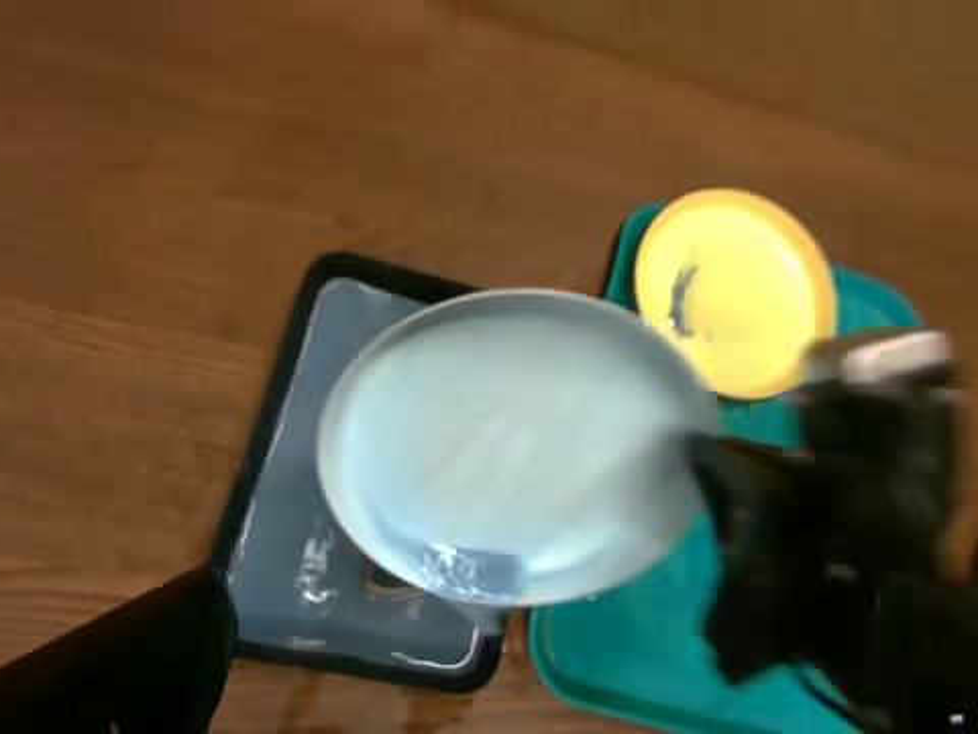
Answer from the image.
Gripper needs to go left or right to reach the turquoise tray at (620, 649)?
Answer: right
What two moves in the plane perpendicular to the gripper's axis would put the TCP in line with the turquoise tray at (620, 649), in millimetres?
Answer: right: 45 and down: 312
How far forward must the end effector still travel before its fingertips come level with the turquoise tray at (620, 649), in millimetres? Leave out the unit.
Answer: 263
